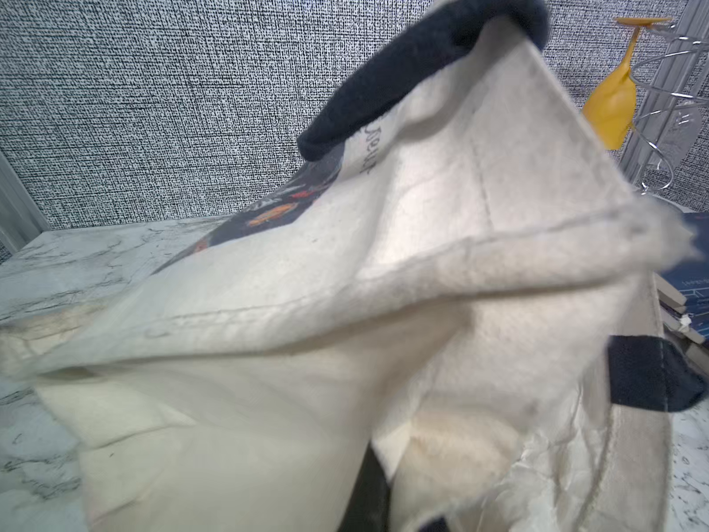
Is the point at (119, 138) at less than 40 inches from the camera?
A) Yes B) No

A

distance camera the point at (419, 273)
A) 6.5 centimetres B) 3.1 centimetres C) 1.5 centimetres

A

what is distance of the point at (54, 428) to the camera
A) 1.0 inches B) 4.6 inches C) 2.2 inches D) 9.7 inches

D

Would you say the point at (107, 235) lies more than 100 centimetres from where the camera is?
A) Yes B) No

B

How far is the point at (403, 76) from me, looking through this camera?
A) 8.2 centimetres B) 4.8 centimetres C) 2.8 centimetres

A

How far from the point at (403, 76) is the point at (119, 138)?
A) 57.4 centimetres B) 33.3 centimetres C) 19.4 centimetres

A

